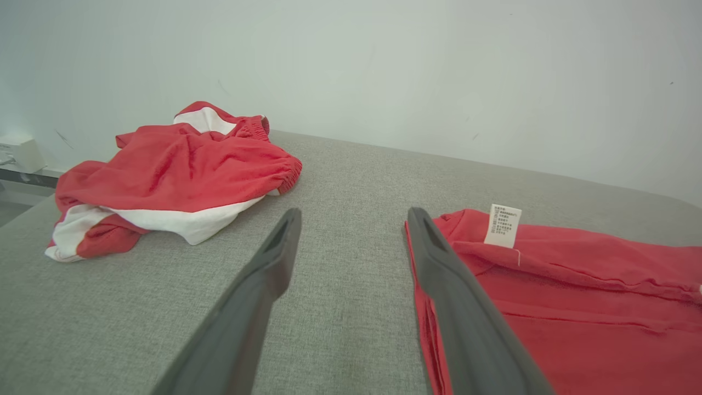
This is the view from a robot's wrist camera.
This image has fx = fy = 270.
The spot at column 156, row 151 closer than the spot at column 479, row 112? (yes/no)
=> yes
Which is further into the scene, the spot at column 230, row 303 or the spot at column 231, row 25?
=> the spot at column 231, row 25
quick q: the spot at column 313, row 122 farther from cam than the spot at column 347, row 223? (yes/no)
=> yes
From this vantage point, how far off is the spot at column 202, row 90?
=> about 58.2 cm
